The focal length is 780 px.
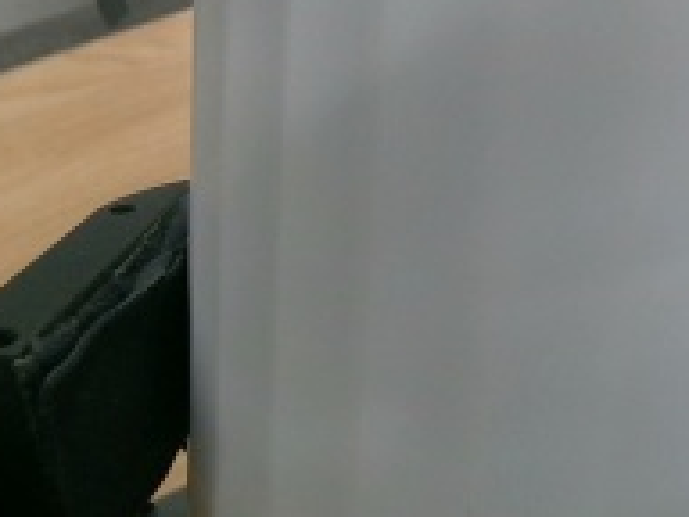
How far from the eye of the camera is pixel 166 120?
1.024 feet

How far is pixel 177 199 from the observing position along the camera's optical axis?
0.302 ft

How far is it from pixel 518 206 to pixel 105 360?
4.3 centimetres

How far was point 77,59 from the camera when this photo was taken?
1.128ft

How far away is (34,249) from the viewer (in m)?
0.28

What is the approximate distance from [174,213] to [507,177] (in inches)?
1.96

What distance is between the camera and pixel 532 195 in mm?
50

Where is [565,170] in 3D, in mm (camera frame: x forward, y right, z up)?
(49, 14, 6)

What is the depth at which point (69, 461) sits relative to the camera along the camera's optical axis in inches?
2.87

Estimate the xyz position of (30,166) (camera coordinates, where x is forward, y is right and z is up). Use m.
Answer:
(0.309, -0.114, 0.035)

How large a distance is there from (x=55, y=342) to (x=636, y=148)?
5.1 cm

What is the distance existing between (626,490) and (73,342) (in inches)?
1.88

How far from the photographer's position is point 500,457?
5.7 cm

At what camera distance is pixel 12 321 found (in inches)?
2.86

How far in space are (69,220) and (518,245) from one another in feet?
0.85

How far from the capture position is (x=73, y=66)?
342 millimetres

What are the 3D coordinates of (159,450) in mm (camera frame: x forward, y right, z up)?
(85, -18, -19)
